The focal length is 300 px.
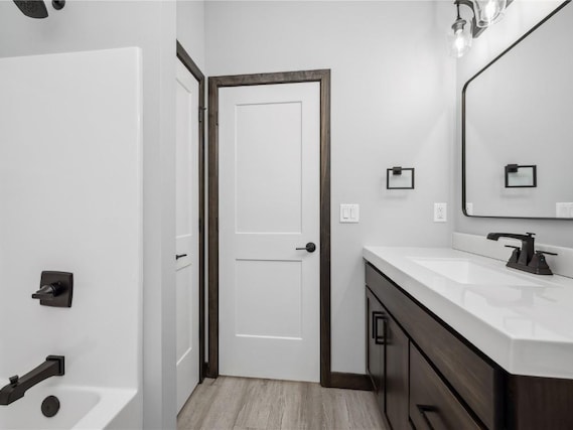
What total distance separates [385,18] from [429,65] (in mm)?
431

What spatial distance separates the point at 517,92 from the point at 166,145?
1.60 metres

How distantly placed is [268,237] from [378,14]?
1.66m

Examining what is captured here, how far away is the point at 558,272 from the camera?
1.18m

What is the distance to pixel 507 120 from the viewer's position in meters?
1.54

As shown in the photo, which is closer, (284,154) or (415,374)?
(415,374)

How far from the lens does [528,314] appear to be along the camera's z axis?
26.4 inches

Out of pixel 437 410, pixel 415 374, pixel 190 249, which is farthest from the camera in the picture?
pixel 190 249

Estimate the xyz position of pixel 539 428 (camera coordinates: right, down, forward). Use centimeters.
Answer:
(45, 38, 56)

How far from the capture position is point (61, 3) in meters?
1.03

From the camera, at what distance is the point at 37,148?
978 mm

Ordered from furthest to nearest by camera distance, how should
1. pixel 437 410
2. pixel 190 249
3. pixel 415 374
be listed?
pixel 190 249 → pixel 415 374 → pixel 437 410

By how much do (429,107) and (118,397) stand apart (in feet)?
7.31

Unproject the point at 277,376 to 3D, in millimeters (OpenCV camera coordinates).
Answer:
(-66, 1117, 2079)

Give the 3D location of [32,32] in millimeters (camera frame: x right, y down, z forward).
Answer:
(-932, -668, 1063)

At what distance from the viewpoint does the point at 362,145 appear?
2034mm

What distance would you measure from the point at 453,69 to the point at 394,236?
3.78 feet

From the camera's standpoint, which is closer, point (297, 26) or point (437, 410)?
point (437, 410)

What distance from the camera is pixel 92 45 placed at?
104 centimetres

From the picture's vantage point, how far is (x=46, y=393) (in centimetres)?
95

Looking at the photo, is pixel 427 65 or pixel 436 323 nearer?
pixel 436 323

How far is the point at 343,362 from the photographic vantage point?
2034mm

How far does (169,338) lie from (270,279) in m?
1.09
